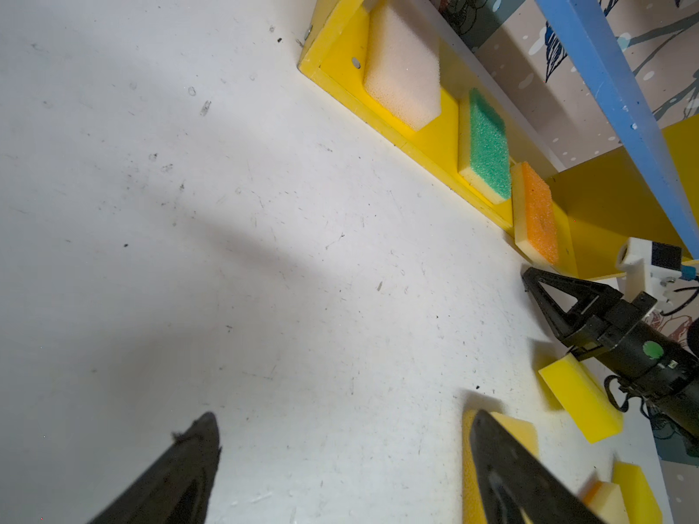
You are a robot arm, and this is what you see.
### 2cm of clearance, enough for the yellow sponge at (x=576, y=390)?
nope

### Tell me how far into the scene the orange sponge at (x=535, y=235) sits, measured from the camera. No need to be exact.
approx. 36cm

### distance from the white sponge at (x=402, y=81) to the green sponge at (x=483, y=144)? No need to be exact.
approx. 13cm

### The yellow sponge at (x=576, y=390) and the white sponge at (x=402, y=81): which of them is farther from the lens?
the yellow sponge

### How far is the orange sponge at (x=535, y=235) to the yellow sponge at (x=576, y=390)? No need to be exact.
approx. 16cm

